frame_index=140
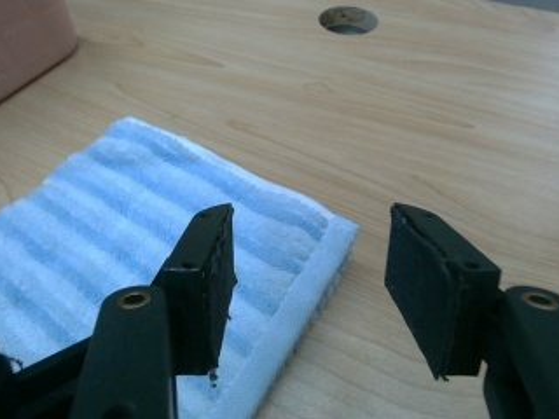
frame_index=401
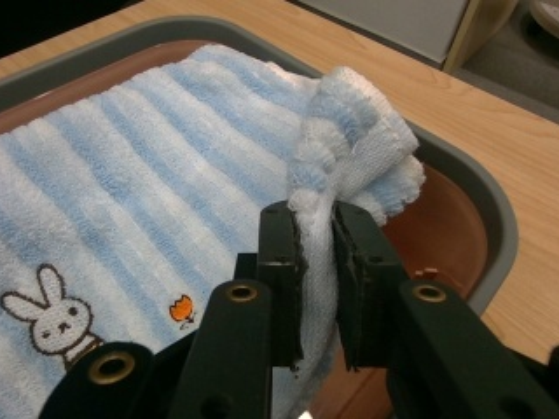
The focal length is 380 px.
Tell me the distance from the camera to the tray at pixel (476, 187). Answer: 134 mm
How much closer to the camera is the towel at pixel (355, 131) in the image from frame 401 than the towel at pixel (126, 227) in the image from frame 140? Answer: 60 mm
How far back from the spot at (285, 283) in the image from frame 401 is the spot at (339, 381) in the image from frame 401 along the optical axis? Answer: 93 mm
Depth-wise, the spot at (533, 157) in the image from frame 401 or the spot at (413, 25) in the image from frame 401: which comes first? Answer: The spot at (533, 157) in the image from frame 401
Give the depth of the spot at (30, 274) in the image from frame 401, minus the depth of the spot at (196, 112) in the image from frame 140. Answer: -136 mm
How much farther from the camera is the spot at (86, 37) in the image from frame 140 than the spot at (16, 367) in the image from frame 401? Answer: 206 mm
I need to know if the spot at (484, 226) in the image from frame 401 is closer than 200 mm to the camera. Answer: Yes
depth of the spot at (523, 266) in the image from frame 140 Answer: 175 mm
